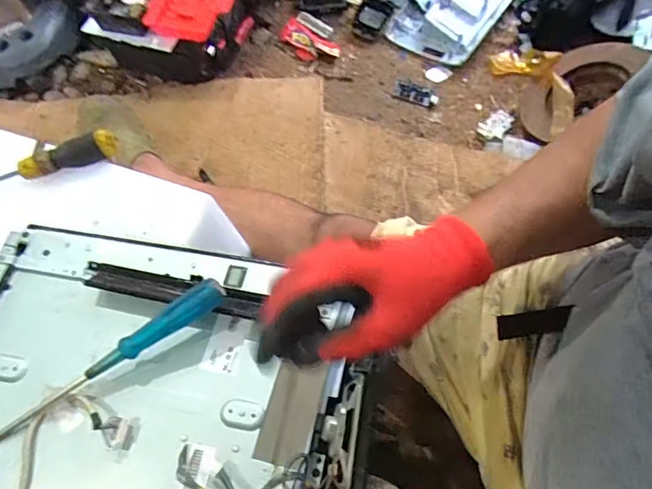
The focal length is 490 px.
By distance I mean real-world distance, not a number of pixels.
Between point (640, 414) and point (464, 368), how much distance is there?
0.268 meters

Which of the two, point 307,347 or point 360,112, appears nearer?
point 307,347

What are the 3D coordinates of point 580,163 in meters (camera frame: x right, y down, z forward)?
(0.192, -0.059, 0.361)

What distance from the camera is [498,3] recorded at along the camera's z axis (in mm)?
1210

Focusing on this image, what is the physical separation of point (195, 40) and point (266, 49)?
226mm

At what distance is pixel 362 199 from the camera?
3.070 ft

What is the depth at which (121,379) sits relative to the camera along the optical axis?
47.1 cm

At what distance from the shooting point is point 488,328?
0.488m

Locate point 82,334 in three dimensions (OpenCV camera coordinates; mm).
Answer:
(-240, 92, 499)

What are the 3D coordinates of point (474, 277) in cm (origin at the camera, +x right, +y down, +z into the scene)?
(10.6, 2.4, 33.9)

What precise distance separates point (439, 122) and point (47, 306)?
31.94 inches

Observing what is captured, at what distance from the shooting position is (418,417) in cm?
73.9

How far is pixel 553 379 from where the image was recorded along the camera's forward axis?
380 millimetres

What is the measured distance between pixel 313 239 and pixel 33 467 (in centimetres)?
40.5

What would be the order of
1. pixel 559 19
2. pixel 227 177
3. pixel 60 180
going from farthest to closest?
1. pixel 559 19
2. pixel 227 177
3. pixel 60 180

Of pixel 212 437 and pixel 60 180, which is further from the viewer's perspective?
pixel 60 180

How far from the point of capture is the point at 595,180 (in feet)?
1.148

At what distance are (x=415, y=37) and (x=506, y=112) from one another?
11.78 inches

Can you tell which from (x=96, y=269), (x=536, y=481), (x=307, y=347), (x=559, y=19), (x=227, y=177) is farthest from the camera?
(x=559, y=19)

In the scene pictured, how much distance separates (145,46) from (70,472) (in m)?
0.843

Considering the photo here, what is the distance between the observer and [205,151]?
1013mm

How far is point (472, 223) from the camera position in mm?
346

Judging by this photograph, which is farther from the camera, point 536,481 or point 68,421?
point 68,421
